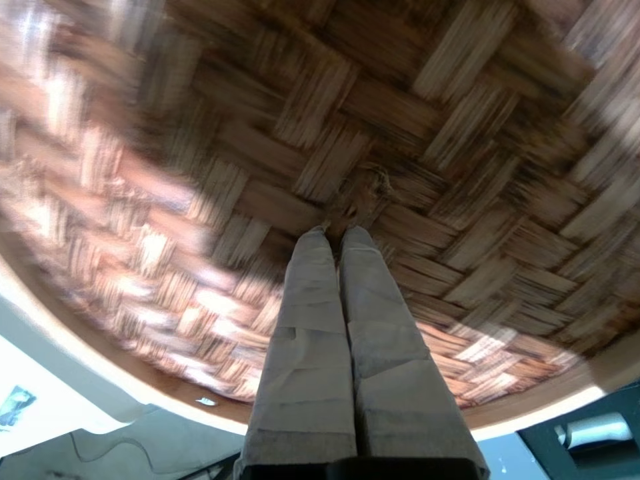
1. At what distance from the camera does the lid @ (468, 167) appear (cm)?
12.2
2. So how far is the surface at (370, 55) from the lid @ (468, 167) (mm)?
41
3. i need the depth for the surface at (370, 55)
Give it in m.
0.107
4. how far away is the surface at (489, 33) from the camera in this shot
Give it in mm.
104
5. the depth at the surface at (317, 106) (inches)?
4.5
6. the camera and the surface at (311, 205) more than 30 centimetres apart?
no
